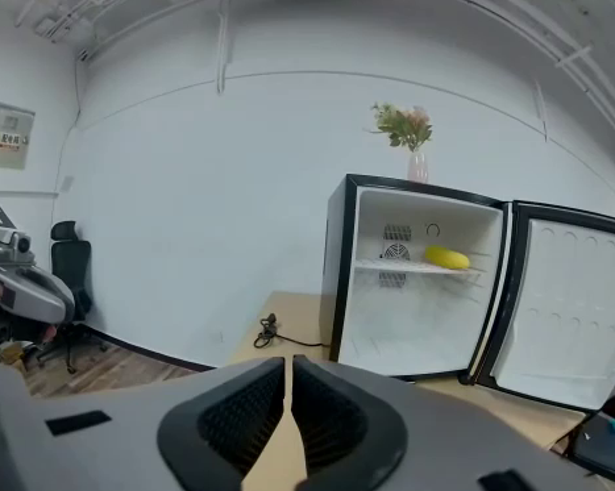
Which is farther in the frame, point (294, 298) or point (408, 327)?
point (294, 298)

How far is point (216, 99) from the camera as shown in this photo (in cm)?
107.2

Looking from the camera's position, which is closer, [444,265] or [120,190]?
[444,265]

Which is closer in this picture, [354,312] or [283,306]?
[354,312]

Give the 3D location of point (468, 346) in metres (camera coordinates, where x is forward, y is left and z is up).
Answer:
(0.428, -0.441, -0.265)

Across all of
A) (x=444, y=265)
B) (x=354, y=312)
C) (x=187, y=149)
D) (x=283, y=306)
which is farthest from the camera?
(x=187, y=149)

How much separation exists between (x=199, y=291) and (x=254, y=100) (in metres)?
1.277

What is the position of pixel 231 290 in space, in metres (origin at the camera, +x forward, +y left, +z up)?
(1.173, 0.477, -0.280)

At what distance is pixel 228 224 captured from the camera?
1.136m

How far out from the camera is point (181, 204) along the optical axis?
1128 mm

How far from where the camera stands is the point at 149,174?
1.112 meters

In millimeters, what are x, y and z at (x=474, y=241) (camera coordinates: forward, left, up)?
(464, -455, 16)

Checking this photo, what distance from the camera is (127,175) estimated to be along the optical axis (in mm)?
1111

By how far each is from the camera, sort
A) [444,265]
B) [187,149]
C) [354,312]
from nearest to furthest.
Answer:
[444,265]
[354,312]
[187,149]

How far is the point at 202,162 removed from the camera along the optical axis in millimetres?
1107

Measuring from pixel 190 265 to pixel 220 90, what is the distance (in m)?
1.182

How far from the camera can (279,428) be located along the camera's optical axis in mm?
295

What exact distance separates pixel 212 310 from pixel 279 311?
2.007 ft

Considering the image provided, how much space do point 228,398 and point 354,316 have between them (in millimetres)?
611

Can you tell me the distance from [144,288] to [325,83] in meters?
1.881

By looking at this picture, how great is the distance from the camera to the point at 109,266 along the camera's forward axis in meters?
1.169

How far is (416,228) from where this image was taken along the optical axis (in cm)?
58.9

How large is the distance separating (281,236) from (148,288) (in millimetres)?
1076
